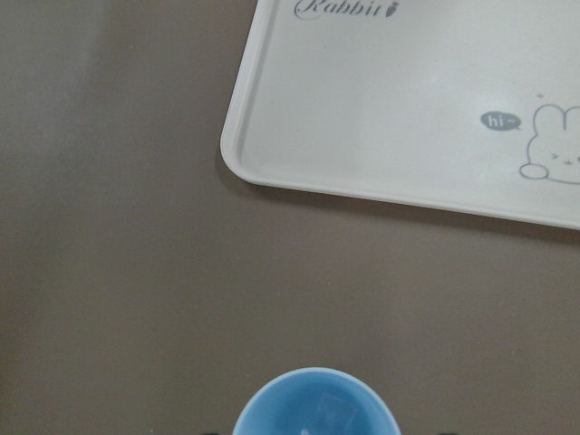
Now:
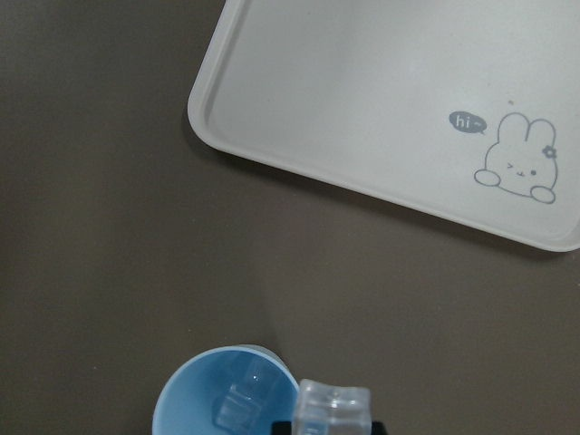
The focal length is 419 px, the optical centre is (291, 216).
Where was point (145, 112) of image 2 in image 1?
[179, 159]
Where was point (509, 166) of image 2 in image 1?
[554, 156]
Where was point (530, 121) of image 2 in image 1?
[564, 110]
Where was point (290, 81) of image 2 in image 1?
[316, 109]
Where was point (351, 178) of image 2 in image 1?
[393, 192]
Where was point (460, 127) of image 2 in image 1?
[494, 126]
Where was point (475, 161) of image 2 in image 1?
[517, 157]
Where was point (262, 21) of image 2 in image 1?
[280, 61]
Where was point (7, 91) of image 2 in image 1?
[46, 160]
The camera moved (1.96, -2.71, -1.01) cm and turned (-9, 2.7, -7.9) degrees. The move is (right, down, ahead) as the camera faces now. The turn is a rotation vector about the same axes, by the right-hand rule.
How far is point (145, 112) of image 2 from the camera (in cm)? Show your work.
Match in image 1: (179, 159)
Lens distortion: small
With the camera's turn undone = (179, 159) rotated by (9, -2.7, 7.9) degrees = (167, 71)
Parallax in y = 71 - 112 = -41 px
Pixels from centre = 71 - 216 = -145 px
Depth = (focal length * move down - pixels from centre * move ahead) / parallax = (419 * (-2.71) - (-145) * (-1.01)) / (-41) = (-1135.49 - 146.45) / (-41) = -1281.94 / (-41) = 31.3 cm
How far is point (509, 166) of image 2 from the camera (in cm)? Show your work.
Match in image 1: (554, 156)
Lens distortion: small
With the camera's turn undone = (554, 156) rotated by (9, -2.7, 7.9) degrees = (544, 126)
Parallax in y = 126 - 166 = -40 px
Pixels from centre = 126 - 216 = -90 px
Depth = (focal length * move down - pixels from centre * move ahead) / parallax = (419 * (-2.71) - (-90) * (-1.01)) / (-40) = (-1135.49 - 90.9) / (-40) = -1226.39 / (-40) = 30.7 cm
